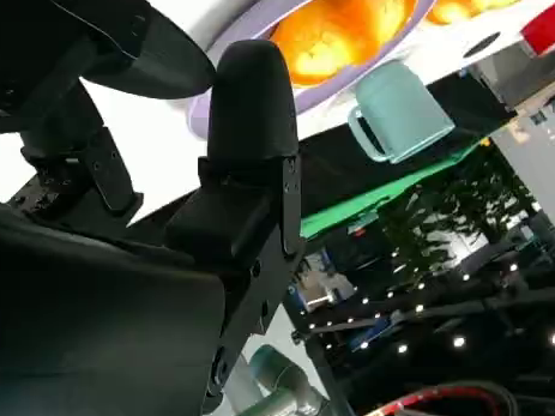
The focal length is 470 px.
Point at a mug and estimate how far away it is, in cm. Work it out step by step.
Location: (393, 114)
Opposite edges: (357, 140), (426, 89)
Size in pixels = sqrt((426 - 357)^2 + (140 - 89)^2) = 86 px
Real size: about 9.2 cm
Distance = focal length * real size / size in pixels = 470 * 9.2 / 86 = 50.3 cm
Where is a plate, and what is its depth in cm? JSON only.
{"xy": [245, 23], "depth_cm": 25.0}
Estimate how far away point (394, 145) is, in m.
0.498
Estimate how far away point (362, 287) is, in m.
3.896
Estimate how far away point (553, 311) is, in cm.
310.3
